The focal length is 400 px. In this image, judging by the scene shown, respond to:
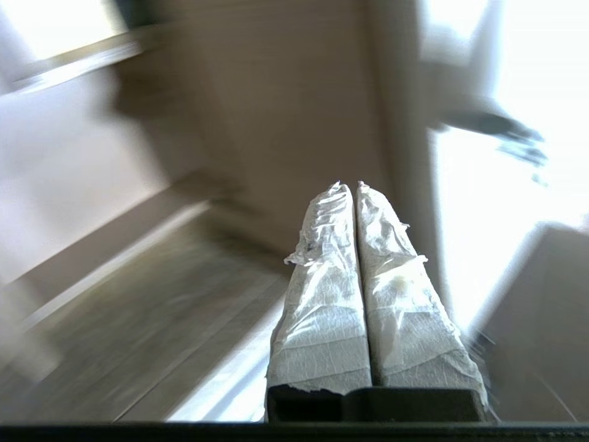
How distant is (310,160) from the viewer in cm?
48.0

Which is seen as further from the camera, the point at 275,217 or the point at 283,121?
the point at 275,217

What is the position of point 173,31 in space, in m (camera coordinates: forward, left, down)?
(0.520, 0.155, -0.245)

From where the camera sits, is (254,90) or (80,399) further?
(80,399)

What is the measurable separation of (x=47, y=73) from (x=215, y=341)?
1.440 feet

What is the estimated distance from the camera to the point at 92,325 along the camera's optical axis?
717mm

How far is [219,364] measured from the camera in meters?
0.572

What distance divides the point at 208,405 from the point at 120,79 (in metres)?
0.562

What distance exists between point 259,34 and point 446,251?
0.299 meters

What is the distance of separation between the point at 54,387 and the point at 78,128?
1.369 ft

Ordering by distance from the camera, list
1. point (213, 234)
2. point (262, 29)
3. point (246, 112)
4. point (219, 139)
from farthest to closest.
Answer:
point (213, 234), point (219, 139), point (246, 112), point (262, 29)

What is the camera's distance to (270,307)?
0.626m

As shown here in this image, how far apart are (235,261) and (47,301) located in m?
0.295

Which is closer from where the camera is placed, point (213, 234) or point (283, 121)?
point (283, 121)

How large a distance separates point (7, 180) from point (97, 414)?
14.96 inches

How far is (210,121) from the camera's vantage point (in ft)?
1.947

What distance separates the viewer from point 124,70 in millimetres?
714

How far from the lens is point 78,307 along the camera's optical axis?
76.3 cm

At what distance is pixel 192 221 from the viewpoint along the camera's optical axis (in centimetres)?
81.0

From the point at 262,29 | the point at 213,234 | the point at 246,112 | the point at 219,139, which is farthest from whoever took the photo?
the point at 213,234

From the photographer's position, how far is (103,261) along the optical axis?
0.664 metres

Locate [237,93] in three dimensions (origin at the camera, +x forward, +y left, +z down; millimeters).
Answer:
(500, 70, -159)

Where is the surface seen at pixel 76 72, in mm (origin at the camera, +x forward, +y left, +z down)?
(564, 301, -206)
